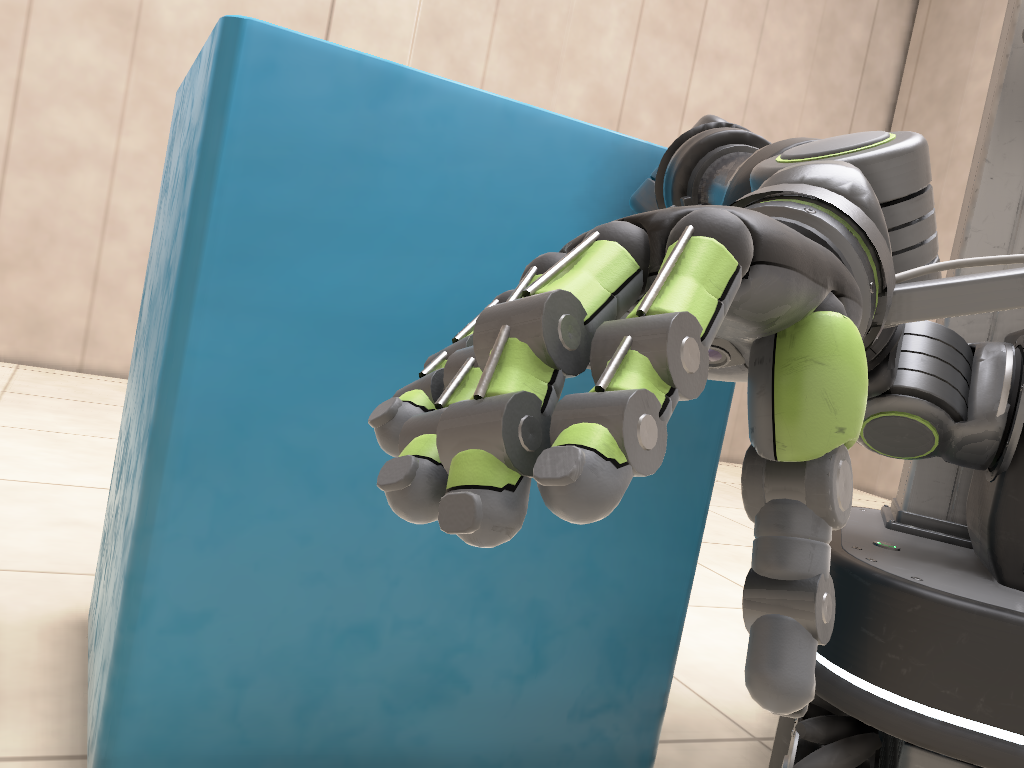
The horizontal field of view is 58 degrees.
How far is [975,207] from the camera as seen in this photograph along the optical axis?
0.856 meters

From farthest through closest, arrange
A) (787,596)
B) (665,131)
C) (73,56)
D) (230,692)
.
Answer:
(665,131) > (73,56) > (230,692) > (787,596)

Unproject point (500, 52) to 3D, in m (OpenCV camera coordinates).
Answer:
(-0.036, -1.043, 2.893)

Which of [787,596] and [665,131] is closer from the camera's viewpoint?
[787,596]

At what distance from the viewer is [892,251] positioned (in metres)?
0.329

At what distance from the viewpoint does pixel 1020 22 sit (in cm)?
84.3

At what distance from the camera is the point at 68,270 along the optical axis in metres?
2.478

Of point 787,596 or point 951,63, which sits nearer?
point 787,596

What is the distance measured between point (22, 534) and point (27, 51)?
175.4cm

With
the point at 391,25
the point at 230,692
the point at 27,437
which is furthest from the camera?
the point at 391,25

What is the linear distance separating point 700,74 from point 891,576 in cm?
285.6

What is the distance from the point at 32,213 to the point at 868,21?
2.963 m

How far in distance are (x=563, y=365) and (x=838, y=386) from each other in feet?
0.285

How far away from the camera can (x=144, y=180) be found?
8.278ft

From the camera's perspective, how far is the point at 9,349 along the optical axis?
2.446m

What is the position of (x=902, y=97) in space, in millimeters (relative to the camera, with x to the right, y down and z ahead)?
(1500, -1100, 3529)

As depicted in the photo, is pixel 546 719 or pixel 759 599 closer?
pixel 759 599

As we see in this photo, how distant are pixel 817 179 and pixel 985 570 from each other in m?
0.564

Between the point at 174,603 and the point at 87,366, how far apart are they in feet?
7.100

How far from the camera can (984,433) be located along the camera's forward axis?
0.695 meters

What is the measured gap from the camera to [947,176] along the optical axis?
3.288 metres

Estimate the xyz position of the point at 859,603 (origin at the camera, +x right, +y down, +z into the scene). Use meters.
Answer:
(0.249, 0.157, 0.659)

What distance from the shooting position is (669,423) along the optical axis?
2.416 ft
